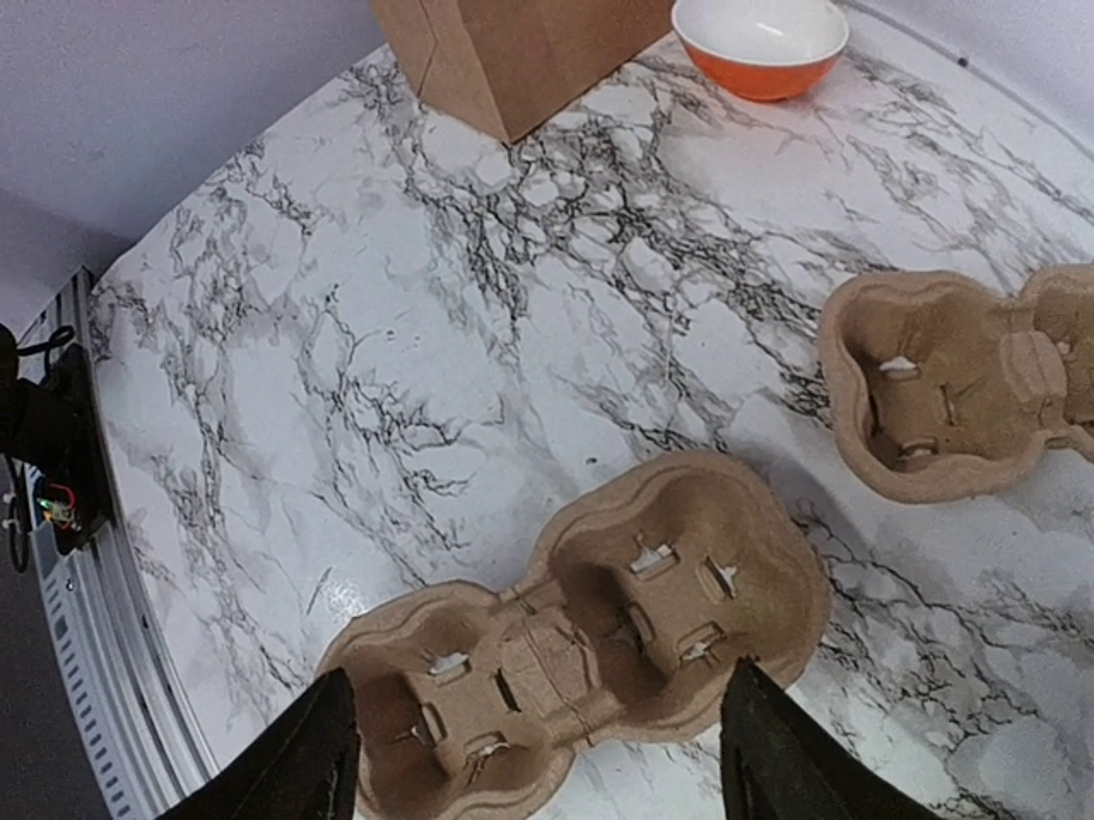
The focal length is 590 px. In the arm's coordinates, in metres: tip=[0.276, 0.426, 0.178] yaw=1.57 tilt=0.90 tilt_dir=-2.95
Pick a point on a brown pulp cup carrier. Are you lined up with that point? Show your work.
Brown pulp cup carrier: at (954, 380)
Spot straight below the gripper: (619, 674)
Offset right in the picture ≈ 0.174 m
Offset up in the picture ≈ 0.115 m
Picture right, in the arm's axes = (cos(yaw), sin(yaw)) = (cos(1.57), sin(1.57)) = (0.001, 1.000)
Picture up, in the arm's axes = (-sin(yaw), cos(yaw)) = (-1.000, 0.001)
Move = offset right · picture right + offset up · picture up = 0.174 · (0.001, 1.000) + 0.115 · (-1.000, 0.001) = (-0.115, 0.174) m
New position = tip + move = (0.276, 0.426) + (-0.115, 0.174) = (0.161, 0.600) m
Distance to move = √((-0.115)² + 0.174²) = 0.209 m
Lined up (within 0.02 m)? 0.209 ≥ 0.02, so no
